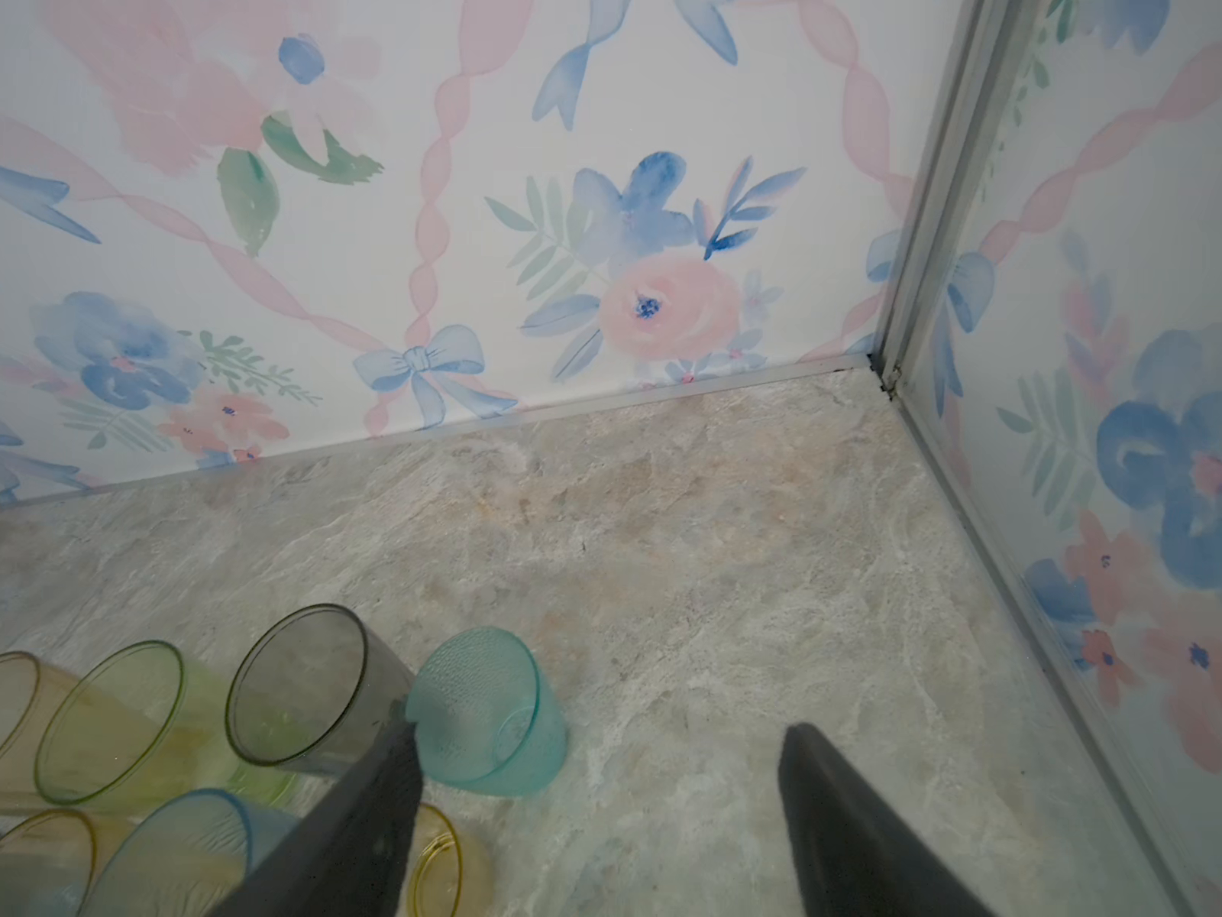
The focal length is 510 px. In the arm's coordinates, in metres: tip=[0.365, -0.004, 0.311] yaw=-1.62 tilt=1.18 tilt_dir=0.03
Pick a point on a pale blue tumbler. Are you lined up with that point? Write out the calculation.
Pale blue tumbler: pixel (499, 724)
Spot straight below the gripper: (699, 880)
Gap right in the picture ≈ -0.103 m
Gap up in the picture ≈ 0.060 m
Picture right, in the arm's axes = (cos(yaw), sin(yaw)) = (cos(-1.62), sin(-1.62)) = (-0.049, -0.999)
Picture up, in the arm's axes = (-sin(yaw), cos(yaw)) = (0.999, -0.049)
Move = gap right × picture right + gap up × picture up = -0.103 × (-0.049, -0.999) + 0.060 × (0.999, -0.049) = (0.065, 0.100) m
Target = tip + move = (0.365, -0.004) + (0.065, 0.100) = (0.430, 0.096) m
Distance to move = √(0.065² + 0.100²) = 0.119 m
Lined up (within 0.02 m)? 0.119 ≥ 0.02, so no
